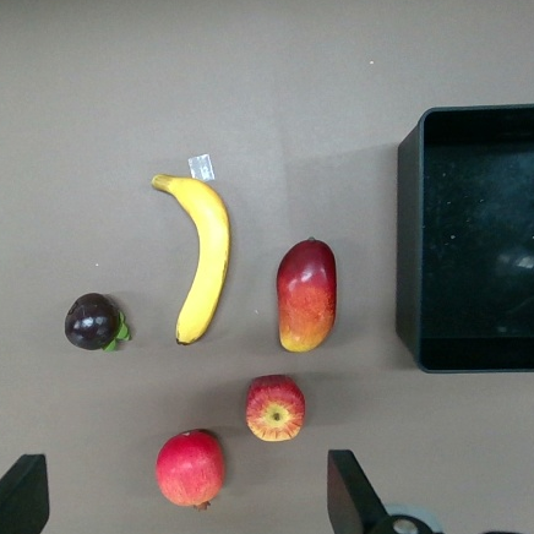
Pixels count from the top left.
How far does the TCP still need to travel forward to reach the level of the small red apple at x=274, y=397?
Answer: 12.7 inches.
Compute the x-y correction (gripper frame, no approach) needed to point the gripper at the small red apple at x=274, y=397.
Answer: Right 2.6 inches / down 3.3 inches.
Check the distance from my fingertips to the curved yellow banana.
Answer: 14.7 inches.
